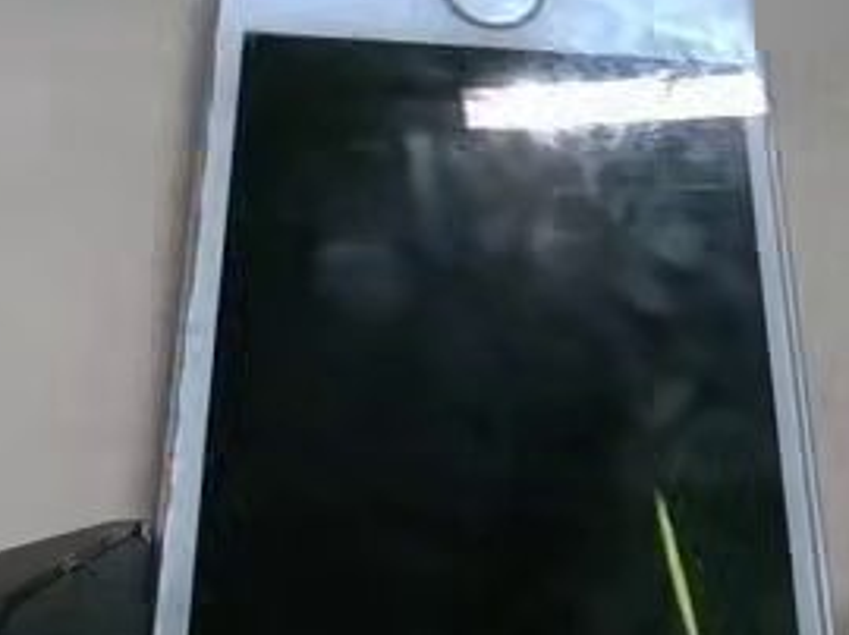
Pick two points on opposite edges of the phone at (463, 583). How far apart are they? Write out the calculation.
Real span ≈ 5.5 cm
Endpoints: (155, 580), (828, 588)
Span in pixels = √((828 - 155)² + (588 - 580)²) = 673 px
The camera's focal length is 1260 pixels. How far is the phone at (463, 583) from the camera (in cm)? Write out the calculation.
Depth = focal length × real span / span in pixels = 1260 × 5.5 / 673 = 10.3 cm
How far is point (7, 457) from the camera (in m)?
0.107
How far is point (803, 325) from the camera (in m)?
0.118
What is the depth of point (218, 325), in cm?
10.8
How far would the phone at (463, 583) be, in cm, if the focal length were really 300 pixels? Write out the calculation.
Depth = focal length × real span / span in pixels = 300 × 5.5 / 673 = 2.5 cm
